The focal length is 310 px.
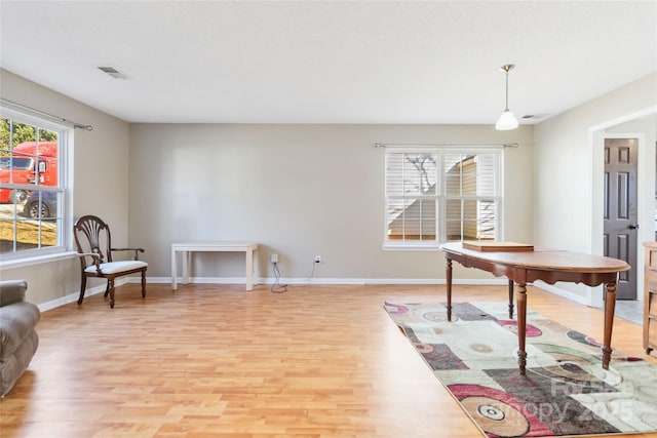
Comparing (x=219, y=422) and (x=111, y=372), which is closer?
(x=219, y=422)

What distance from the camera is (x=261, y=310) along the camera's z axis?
3412 mm

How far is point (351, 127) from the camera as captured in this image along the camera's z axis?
4637 millimetres

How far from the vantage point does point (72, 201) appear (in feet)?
12.3

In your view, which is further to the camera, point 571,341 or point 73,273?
point 73,273

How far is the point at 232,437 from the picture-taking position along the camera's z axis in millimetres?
1467

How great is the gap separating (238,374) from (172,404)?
419 mm

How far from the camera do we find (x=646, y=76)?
2920mm

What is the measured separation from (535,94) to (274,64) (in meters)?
2.84

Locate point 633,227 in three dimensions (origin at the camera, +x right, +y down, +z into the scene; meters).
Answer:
(3.80, 0.10, 3.83)

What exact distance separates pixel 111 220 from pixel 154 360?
2.94 meters

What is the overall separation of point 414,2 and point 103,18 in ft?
6.83

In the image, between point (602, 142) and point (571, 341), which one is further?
point (602, 142)

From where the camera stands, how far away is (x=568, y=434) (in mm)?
1470

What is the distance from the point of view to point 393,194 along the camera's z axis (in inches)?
186

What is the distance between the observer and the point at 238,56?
8.57ft

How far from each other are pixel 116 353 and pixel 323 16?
2873mm

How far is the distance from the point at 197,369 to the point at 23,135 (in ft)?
10.6

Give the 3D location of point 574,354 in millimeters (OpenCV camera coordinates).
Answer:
(1840, 1014, 2303)

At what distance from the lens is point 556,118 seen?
413cm

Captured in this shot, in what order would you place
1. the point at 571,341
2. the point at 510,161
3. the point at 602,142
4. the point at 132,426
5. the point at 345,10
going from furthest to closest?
the point at 510,161 > the point at 602,142 > the point at 571,341 > the point at 345,10 > the point at 132,426

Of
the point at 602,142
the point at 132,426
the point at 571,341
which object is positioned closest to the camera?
the point at 132,426

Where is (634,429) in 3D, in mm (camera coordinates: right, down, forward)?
(1504, 1033, 1511)
